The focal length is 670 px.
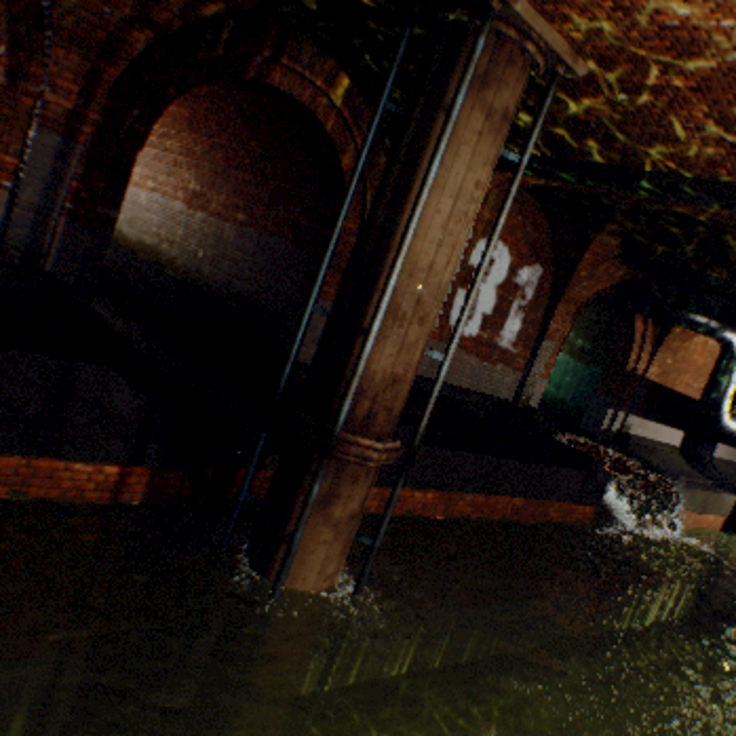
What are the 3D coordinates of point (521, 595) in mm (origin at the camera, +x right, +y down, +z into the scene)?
(3245, 4748, 13458)

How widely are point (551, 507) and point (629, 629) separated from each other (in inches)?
278

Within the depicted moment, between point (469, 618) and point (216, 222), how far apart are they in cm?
1003

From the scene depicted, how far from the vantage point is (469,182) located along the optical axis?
6514 millimetres

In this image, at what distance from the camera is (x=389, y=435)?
276 inches

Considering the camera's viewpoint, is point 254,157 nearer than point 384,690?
No

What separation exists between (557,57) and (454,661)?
1069cm

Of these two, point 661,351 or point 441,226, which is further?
point 661,351

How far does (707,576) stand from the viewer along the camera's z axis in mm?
20167

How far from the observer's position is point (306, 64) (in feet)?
31.7

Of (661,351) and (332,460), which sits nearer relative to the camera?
(332,460)

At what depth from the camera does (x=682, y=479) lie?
16298 mm

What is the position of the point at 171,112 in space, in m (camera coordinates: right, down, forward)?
(-4.39, -5.89, 16.91)

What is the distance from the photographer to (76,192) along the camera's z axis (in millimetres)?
8596

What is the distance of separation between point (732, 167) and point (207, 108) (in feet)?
37.6

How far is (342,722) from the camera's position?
34.5 feet

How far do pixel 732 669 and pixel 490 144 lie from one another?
19790mm

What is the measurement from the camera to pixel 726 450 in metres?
23.5

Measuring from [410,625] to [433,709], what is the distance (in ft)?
5.59

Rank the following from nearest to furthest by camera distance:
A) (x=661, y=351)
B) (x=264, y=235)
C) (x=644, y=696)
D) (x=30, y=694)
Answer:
(x=30, y=694), (x=264, y=235), (x=644, y=696), (x=661, y=351)

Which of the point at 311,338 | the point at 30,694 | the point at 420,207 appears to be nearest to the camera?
the point at 420,207

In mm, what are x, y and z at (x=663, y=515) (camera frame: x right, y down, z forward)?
(7750, 3869, 16511)

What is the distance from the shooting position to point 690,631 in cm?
1968
